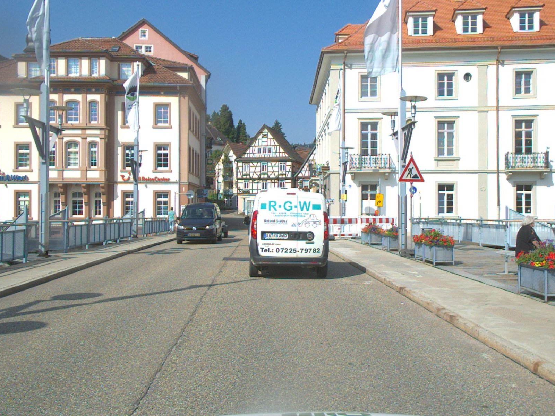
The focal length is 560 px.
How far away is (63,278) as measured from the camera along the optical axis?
12.3 metres

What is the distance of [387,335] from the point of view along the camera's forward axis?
22.0 ft

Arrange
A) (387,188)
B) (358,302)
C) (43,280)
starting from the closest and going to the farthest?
(358,302)
(43,280)
(387,188)

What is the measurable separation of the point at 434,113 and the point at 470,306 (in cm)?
2667

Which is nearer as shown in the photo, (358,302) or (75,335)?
(75,335)

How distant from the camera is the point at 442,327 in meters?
7.22

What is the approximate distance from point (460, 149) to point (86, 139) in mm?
26939

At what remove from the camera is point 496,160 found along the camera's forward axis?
106 feet

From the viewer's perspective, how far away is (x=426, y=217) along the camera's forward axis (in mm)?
28132

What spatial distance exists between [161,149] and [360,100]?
20.8 meters

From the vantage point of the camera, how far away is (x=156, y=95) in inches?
1702

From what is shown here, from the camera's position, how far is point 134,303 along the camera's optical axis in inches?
351

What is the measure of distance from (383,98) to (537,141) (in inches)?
364

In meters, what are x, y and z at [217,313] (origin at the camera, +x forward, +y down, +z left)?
(7.92, 1.42, 0.84)

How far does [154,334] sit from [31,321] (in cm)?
200

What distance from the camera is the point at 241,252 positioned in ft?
64.0

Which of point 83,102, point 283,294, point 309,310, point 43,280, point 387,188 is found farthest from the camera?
point 83,102

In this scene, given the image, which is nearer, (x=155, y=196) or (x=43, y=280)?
(x=43, y=280)

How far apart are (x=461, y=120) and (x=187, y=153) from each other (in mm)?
20633

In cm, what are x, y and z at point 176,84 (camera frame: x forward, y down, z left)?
(4276, -893, 767)

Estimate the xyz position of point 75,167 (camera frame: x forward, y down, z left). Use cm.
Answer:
(4267, -287, 1520)

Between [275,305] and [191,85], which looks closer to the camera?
[275,305]

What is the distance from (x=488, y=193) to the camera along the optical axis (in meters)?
32.5
